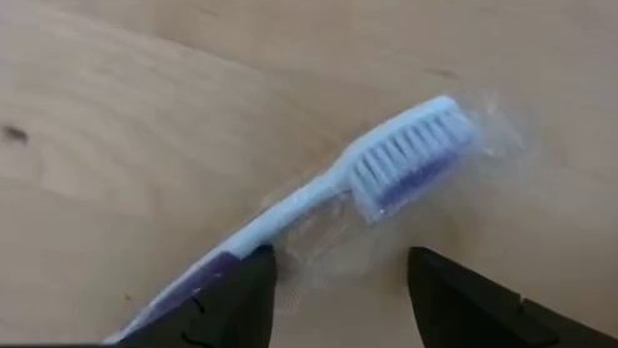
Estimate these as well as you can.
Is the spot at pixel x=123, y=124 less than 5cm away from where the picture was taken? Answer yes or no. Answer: No.
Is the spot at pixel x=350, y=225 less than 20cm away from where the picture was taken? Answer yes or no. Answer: Yes.
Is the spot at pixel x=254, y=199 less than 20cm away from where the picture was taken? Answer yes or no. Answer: Yes.
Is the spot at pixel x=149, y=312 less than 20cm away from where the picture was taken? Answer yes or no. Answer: Yes.
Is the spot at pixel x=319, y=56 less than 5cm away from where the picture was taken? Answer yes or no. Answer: No.
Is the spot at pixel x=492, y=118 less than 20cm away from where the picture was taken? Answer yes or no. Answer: Yes.
